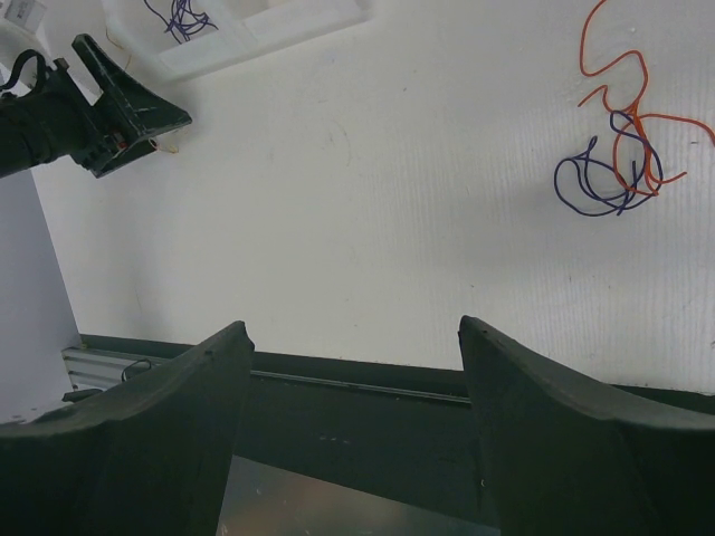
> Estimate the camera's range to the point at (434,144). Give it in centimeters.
36.8 cm
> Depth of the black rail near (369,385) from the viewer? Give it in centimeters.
47.2 cm
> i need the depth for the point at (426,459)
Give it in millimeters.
451 mm
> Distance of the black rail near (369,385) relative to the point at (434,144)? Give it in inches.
10.2 in
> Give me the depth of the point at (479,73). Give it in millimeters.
336 mm
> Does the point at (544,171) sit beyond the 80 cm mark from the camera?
no
